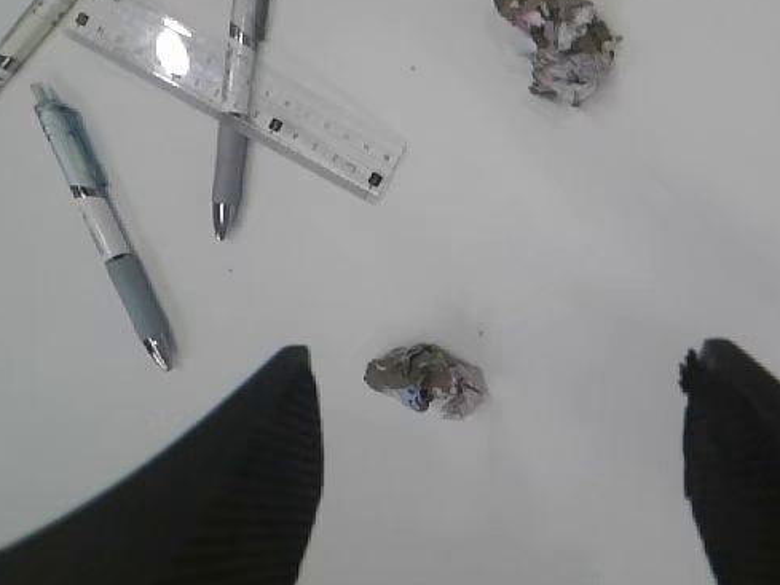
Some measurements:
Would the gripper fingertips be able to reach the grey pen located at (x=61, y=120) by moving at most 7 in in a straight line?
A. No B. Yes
A

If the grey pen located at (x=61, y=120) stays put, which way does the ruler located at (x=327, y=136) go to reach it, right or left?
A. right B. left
B

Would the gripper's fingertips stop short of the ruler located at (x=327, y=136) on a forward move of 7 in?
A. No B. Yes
B

